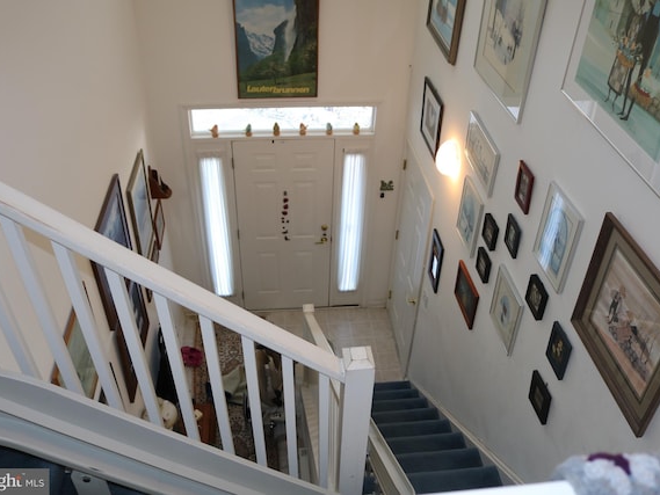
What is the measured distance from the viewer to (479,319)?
356 centimetres

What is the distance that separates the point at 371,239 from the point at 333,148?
1.07 metres

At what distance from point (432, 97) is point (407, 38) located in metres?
0.87

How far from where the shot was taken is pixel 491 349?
339cm

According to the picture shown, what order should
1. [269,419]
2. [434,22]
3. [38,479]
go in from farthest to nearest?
1. [269,419]
2. [434,22]
3. [38,479]

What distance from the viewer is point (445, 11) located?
13.2 ft

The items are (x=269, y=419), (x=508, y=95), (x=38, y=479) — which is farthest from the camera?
(x=269, y=419)

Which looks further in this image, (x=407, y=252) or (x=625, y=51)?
(x=407, y=252)

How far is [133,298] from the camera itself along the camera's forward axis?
419 centimetres

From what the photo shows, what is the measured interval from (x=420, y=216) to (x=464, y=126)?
1.30 metres

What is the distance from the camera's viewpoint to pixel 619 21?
2.05 metres

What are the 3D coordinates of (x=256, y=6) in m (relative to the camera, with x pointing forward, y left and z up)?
(4.74, 0.56, 1.86)

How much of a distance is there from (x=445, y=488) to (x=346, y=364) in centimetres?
189

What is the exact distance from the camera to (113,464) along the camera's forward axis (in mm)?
1747

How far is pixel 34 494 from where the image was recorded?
5.61 ft

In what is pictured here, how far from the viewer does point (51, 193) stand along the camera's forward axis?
279 centimetres

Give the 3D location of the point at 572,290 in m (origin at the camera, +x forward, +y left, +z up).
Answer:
(2.46, -0.98, -0.17)

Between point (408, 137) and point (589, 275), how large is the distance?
329 centimetres

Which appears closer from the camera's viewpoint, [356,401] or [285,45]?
[356,401]

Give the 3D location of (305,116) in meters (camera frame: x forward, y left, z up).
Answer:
(5.46, 0.22, 1.16)

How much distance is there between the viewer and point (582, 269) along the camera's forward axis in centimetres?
237

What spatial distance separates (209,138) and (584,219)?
3.76 m

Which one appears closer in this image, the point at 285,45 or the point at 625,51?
the point at 625,51
